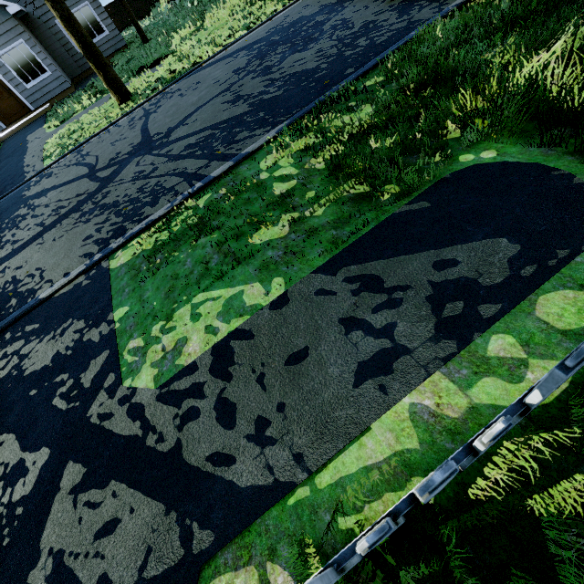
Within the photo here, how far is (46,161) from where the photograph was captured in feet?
30.2

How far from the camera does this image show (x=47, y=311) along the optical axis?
399cm

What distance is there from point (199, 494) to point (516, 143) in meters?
3.76

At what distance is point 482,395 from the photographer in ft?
5.31

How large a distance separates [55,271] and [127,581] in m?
4.55

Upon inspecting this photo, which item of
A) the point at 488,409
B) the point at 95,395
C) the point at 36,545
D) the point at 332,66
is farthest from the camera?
the point at 332,66

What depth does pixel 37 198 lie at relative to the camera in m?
7.28

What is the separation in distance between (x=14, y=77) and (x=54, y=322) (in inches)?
686

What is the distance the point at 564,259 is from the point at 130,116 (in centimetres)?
1078

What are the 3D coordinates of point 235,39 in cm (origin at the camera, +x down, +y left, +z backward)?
(-809, 180, -937)

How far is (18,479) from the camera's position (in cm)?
241

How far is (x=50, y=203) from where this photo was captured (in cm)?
664

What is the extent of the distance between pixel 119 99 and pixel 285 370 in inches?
457

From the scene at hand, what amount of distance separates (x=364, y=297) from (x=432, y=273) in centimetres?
52

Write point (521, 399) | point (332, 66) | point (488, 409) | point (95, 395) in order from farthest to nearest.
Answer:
point (332, 66) > point (95, 395) > point (488, 409) > point (521, 399)

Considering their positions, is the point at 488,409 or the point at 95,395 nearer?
the point at 488,409

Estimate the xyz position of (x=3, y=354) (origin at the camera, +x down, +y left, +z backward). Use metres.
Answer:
(0.80, 3.70, -3.74)

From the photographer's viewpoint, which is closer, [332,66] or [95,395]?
[95,395]

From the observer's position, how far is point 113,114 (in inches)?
371

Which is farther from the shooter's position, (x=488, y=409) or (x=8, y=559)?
(x=8, y=559)

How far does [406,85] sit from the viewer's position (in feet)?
12.4

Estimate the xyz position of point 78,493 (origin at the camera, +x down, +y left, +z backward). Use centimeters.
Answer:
(147, 156, -214)

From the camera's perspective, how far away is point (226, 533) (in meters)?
1.66
